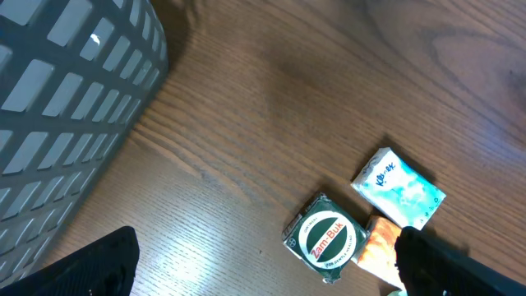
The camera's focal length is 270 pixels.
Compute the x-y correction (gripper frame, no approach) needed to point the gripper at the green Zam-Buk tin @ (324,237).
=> To center the green Zam-Buk tin @ (324,237) on the tool axis, the gripper moves 0.058 metres right and 0.120 metres down.
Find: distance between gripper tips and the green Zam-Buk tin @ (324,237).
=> The distance separating the green Zam-Buk tin @ (324,237) from the fingertips is 0.183 metres.
